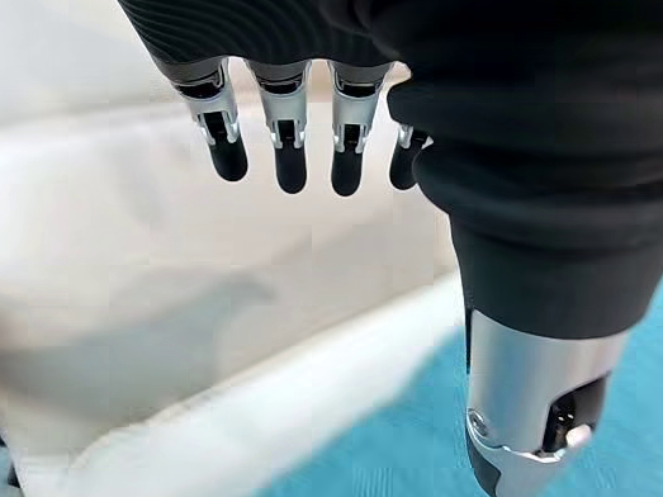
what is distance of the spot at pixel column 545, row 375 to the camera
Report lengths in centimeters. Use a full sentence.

In this image, the depth of the spot at pixel column 545, row 375 is roughly 6.3cm.

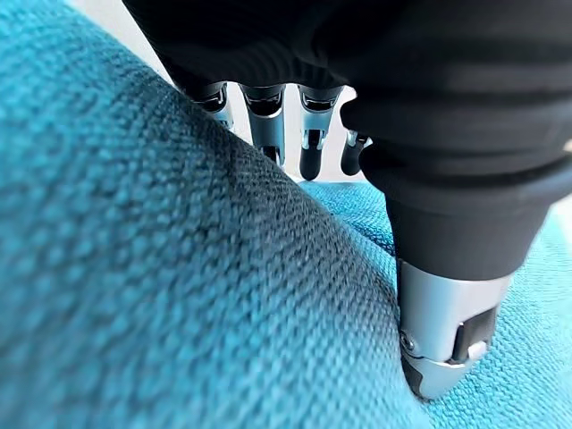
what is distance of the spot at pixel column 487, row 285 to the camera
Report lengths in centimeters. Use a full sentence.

In this image, the depth of the spot at pixel column 487, row 285 is roughly 6.1cm.

